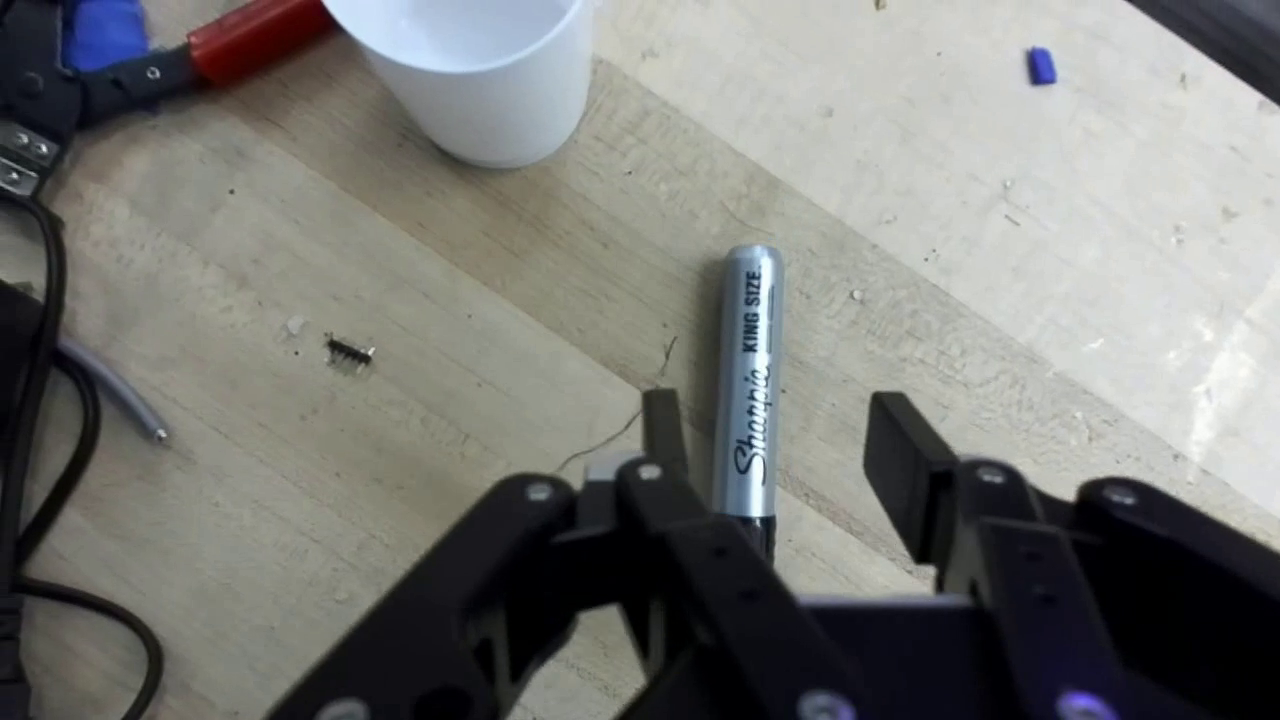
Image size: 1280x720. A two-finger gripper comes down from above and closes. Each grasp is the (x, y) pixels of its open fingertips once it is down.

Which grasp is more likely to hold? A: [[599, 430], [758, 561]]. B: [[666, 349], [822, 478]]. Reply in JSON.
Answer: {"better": "B", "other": "slips"}

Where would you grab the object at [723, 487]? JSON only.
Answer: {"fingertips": [[685, 387], [807, 394]]}

